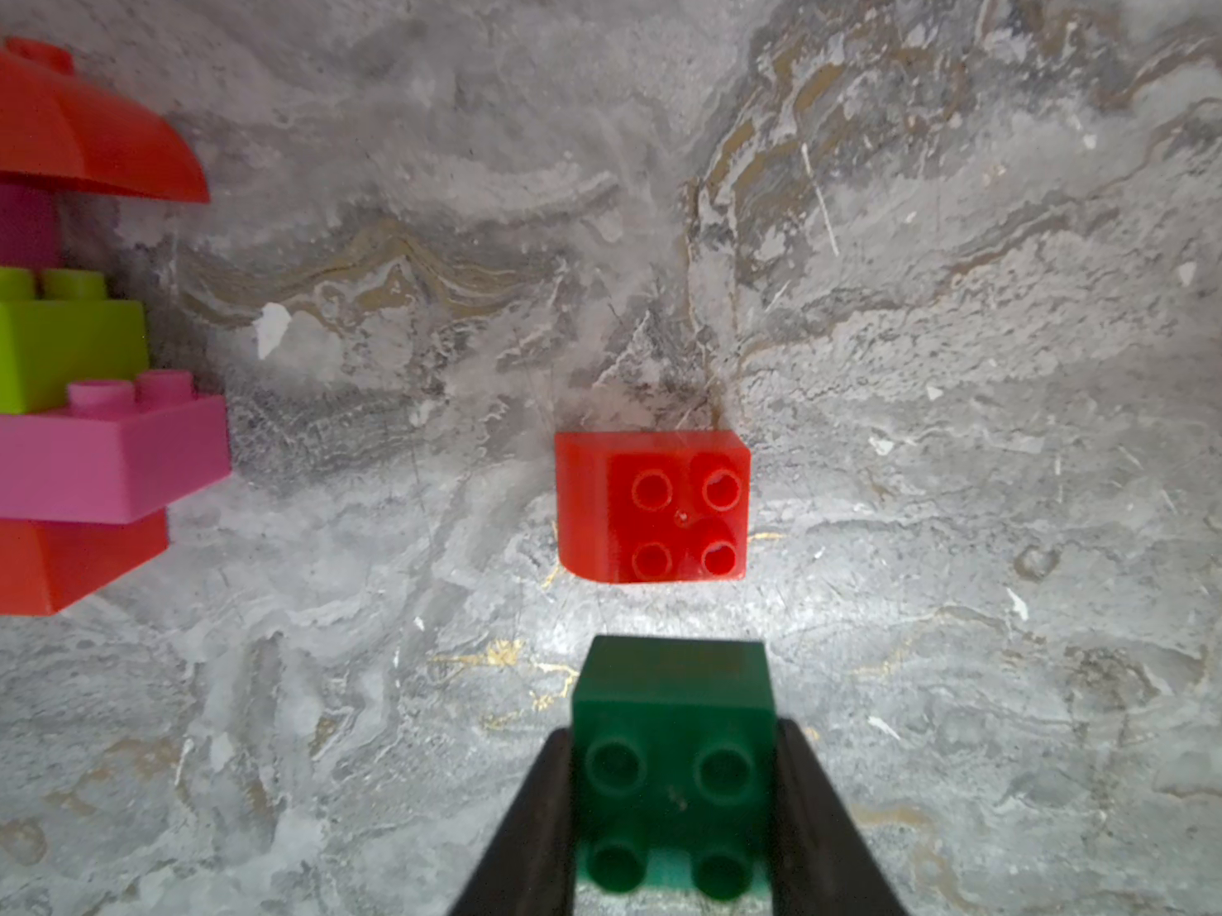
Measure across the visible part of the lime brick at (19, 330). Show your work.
Actual size ≈ 2.6 cm
Opposite edges: (17, 413), (22, 269)
Size in the image = √((22 - 17)² + (413 - 269)²) = 144 px
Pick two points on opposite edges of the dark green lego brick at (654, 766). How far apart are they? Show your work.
Actual size ≈ 2.9 cm
Opposite edges: (573, 763), (773, 772)
Size in the image = √((773 - 573)² + (772 - 763)²) = 200 px
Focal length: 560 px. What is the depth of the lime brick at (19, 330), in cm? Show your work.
Depth = focal length · actual size / size in the image = 560 · 2.6 / 144 = 10.1 cm
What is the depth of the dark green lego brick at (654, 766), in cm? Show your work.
Depth = focal length · actual size / size in the image = 560 · 2.9 / 200 = 8.1 cm
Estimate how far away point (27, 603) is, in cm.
10.9
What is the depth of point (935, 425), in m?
0.154
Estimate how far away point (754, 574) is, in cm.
15.9
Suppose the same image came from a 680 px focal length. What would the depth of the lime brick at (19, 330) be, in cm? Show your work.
Depth = focal length · actual size / size in the image = 680 · 2.6 / 144 = 12.3 cm
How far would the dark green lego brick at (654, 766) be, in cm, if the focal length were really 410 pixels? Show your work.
Depth = focal length · actual size / size in the image = 410 · 2.9 / 200 = 5.9 cm
